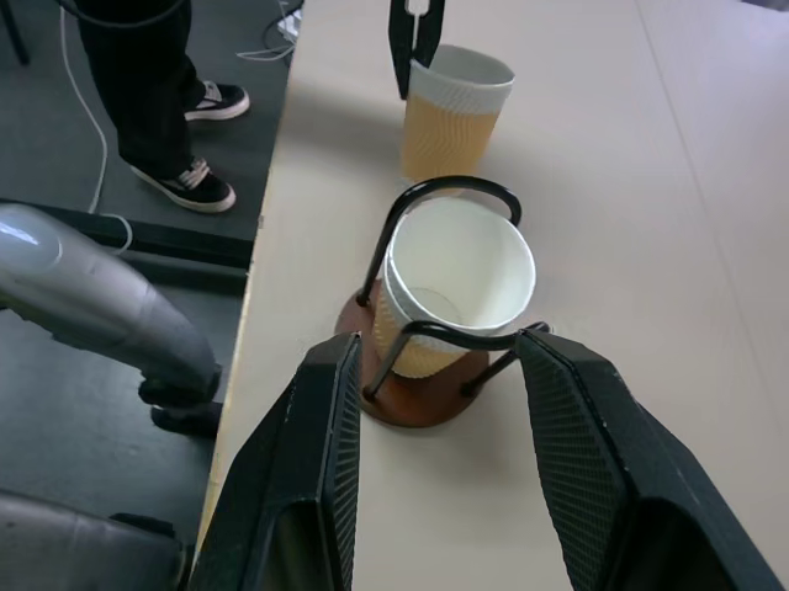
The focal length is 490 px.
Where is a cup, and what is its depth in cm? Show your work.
Pixel: (459, 95)
Opposite edges: (405, 111), (495, 122)
Apparent size = sqrt((495 - 405)^2 + (122 - 111)^2) = 91 px
True size ≈ 6.0 cm
Depth = focal length * true size / apparent size = 490 * 6.0 / 91 = 32.3 cm
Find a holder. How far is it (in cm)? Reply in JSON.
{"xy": [398, 400], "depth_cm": 30.6}
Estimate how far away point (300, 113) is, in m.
0.405
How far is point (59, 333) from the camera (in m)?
0.451
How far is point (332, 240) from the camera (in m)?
0.358
